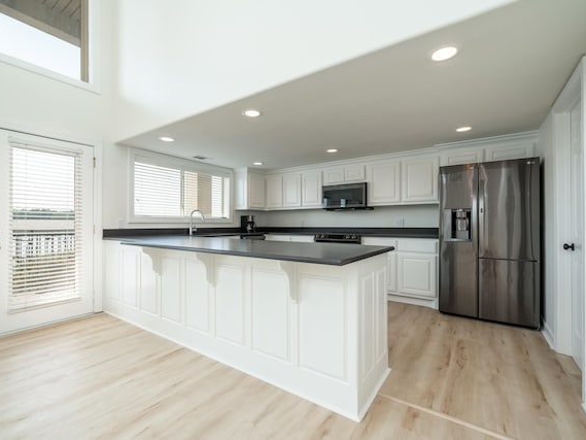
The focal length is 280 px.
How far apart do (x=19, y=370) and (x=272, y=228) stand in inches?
173

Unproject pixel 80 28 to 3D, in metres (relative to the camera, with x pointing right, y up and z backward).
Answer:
(-2.69, 2.42, -3.50)

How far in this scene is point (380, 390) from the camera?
193 centimetres

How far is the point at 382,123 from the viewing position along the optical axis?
9.66 feet

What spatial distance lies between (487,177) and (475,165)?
0.19m

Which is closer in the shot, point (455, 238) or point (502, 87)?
point (502, 87)

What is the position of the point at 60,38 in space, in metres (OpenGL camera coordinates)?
(-2.81, 2.19, -3.33)

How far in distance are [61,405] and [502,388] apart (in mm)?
2830

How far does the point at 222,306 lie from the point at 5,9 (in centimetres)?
387

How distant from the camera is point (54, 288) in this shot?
10.0ft

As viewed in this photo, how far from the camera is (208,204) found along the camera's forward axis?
490 cm

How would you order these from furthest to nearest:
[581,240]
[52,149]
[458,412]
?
[52,149], [581,240], [458,412]

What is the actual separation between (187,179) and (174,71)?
6.38ft

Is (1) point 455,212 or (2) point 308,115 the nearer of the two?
(2) point 308,115

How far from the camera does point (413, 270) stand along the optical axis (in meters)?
3.89

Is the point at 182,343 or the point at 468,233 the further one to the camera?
the point at 468,233

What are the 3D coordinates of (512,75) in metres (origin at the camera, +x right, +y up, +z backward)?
(1.53, 1.01, -2.05)

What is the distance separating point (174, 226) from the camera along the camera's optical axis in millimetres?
4266

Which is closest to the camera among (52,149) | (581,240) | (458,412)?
(458,412)

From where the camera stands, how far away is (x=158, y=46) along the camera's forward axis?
10.1ft

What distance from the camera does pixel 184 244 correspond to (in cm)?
234

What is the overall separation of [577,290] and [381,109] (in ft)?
7.06

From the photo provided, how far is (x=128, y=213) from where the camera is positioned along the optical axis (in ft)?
12.2
